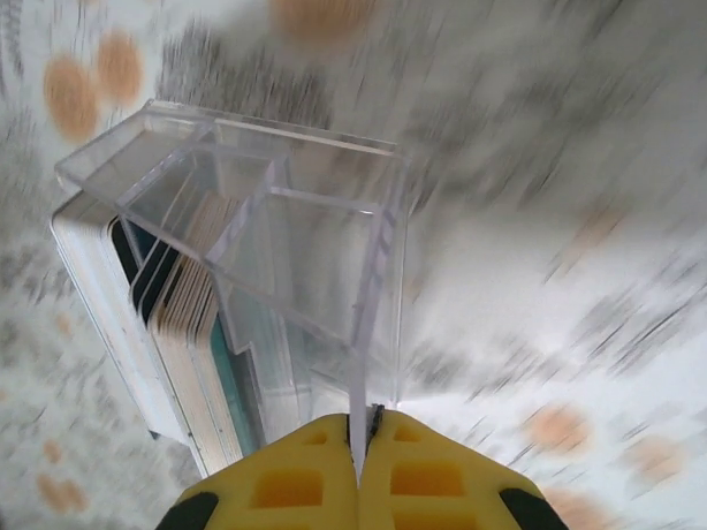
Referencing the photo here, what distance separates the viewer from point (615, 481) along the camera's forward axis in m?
0.142

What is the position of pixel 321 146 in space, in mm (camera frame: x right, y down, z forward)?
(-11, -40, 153)

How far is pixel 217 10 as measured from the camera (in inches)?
6.38

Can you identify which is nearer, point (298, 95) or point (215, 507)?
point (215, 507)

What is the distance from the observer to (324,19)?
0.144 meters

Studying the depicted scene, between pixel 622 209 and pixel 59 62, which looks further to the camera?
pixel 59 62

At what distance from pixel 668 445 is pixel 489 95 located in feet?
0.377

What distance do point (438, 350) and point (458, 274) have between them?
0.030 meters

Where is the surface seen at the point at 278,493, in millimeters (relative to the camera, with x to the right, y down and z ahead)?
(-12, 37, 72)

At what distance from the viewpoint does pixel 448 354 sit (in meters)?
0.157

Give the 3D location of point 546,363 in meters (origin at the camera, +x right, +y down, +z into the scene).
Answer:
(0.061, 0.031, 0.142)

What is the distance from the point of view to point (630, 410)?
0.134 meters

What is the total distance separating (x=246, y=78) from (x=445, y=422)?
0.146 metres

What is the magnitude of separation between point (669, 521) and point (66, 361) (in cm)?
32.5

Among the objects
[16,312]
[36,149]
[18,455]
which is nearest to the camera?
[36,149]

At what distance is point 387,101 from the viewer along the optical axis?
5.59 inches

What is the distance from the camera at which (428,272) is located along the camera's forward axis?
15.2 centimetres

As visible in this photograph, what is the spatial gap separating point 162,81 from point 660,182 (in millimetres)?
180

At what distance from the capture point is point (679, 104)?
4.27 inches

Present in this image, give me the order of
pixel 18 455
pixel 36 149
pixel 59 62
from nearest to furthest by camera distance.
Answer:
pixel 59 62, pixel 36 149, pixel 18 455

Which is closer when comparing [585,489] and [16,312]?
[585,489]

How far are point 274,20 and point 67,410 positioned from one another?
299mm

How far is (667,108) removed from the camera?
0.360ft
